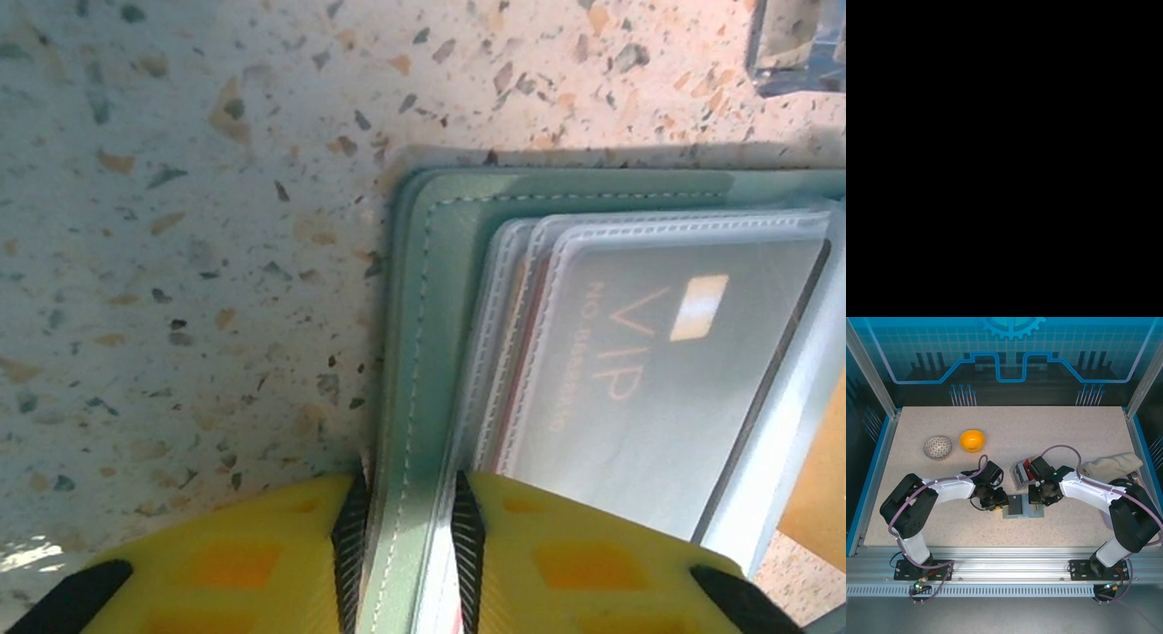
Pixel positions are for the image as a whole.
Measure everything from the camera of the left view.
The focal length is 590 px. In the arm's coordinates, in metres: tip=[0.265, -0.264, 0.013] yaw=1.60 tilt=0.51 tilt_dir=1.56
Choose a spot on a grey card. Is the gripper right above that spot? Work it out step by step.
Grey card: at (661, 360)
Where the gripper would land: (409, 501)
Error right in the image ≈ 0.044 m
Error up in the image ≈ 0.017 m
Image right, in the arm's axes = (cos(yaw), sin(yaw)) = (cos(1.60), sin(1.60)) = (-0.029, 1.000)
Image up, in the arm's axes = (-sin(yaw), cos(yaw)) = (-1.000, -0.029)
Move = error right × image right + error up × image up = 0.044 × (-0.029, 1.000) + 0.017 × (-1.000, -0.029) = (-0.018, 0.044) m
Target = tip + move = (0.265, -0.264) + (-0.018, 0.044) = (0.247, -0.220) m
Length of the move = √((-0.018)² + 0.044²) = 0.048 m
Lined up (within 0.02 m)? 0.048 ≥ 0.02, so no
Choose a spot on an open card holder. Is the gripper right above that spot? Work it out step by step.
Open card holder: at (425, 315)
Where the gripper would land: (409, 501)
Error right in the image ≈ 0.003 m
Error up in the image ≈ 0.033 m
Image right, in the arm's axes = (cos(yaw), sin(yaw)) = (cos(1.60), sin(1.60)) = (-0.029, 1.000)
Image up, in the arm's axes = (-sin(yaw), cos(yaw)) = (-1.000, -0.029)
Move = error right × image right + error up × image up = 0.003 × (-0.029, 1.000) + 0.033 × (-1.000, -0.029) = (-0.033, 0.002) m
Target = tip + move = (0.265, -0.264) + (-0.033, 0.002) = (0.232, -0.262) m
Length of the move = √((-0.033)² + 0.002²) = 0.033 m
Lined up (within 0.02 m)? 0.033 ≥ 0.02, so no
